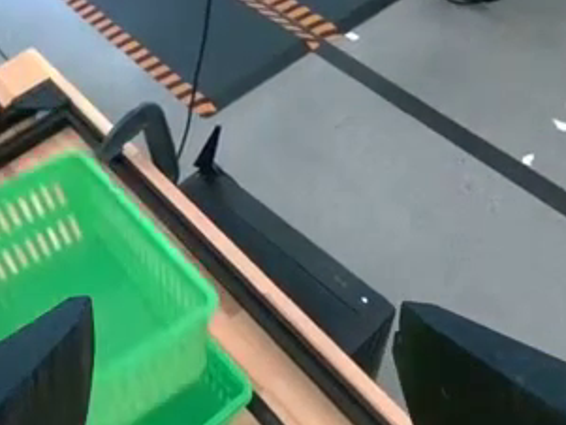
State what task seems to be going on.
Handling or moving plastic baskets
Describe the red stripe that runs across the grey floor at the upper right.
The stripe running across the grey floor there is black, not red.
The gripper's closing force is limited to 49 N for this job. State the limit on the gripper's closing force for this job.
49 N
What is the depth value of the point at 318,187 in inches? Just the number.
68.7
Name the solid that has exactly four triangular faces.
A tetrahedron
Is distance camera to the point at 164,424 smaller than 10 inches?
no
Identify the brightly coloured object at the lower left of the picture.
It is a green plastic basket with slotted sides.
